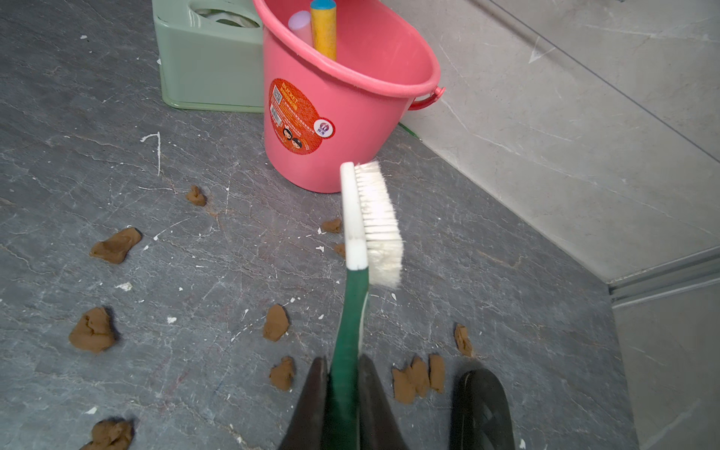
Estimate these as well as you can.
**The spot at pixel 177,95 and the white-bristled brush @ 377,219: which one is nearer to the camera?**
The white-bristled brush @ 377,219

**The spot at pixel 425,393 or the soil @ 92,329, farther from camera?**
The spot at pixel 425,393

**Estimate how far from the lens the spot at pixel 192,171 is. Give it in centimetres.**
31.7 centimetres

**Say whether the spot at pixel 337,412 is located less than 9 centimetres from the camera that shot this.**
Yes

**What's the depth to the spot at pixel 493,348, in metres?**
0.344 metres

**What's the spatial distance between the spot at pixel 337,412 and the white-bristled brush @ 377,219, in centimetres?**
8.3 centimetres

